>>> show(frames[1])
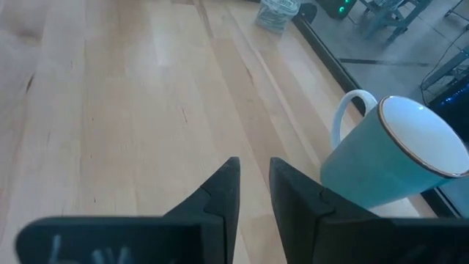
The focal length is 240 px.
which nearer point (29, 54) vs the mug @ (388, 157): mug @ (388, 157)
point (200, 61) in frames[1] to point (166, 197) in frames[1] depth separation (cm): 14.2
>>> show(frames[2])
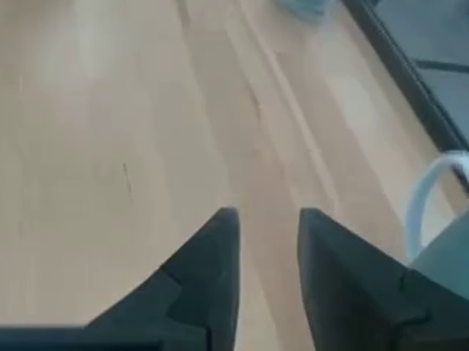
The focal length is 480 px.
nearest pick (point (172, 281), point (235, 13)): point (172, 281)
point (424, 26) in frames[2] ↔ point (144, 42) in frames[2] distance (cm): 260.3
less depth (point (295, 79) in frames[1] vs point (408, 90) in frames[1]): point (295, 79) in frames[1]
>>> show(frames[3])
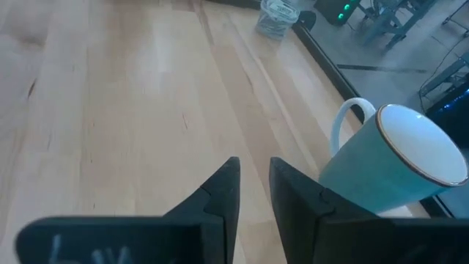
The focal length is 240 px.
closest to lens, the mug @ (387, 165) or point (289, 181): point (289, 181)
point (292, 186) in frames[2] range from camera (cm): 37.0
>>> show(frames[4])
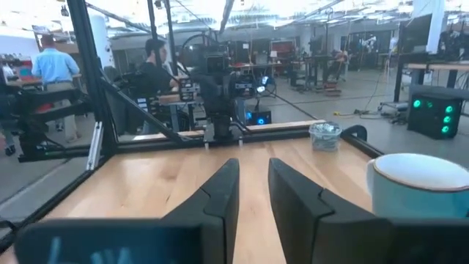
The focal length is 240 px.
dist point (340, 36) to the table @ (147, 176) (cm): 531.3
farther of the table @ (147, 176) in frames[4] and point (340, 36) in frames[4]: point (340, 36) in frames[4]
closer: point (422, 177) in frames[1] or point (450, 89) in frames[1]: point (422, 177) in frames[1]
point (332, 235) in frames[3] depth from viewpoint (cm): 5.6
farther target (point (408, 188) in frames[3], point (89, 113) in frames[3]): point (89, 113) in frames[3]
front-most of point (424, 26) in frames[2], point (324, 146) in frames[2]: point (324, 146) in frames[2]
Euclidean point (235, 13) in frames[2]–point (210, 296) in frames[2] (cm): 46.2
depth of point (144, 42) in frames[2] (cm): 40.6
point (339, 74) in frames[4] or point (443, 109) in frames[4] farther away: point (339, 74) in frames[4]
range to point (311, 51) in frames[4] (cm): 495.7
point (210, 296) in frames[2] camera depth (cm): 6.7
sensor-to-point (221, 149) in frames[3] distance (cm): 29.8
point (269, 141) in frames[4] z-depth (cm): 75.5
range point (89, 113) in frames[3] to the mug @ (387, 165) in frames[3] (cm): 31.7
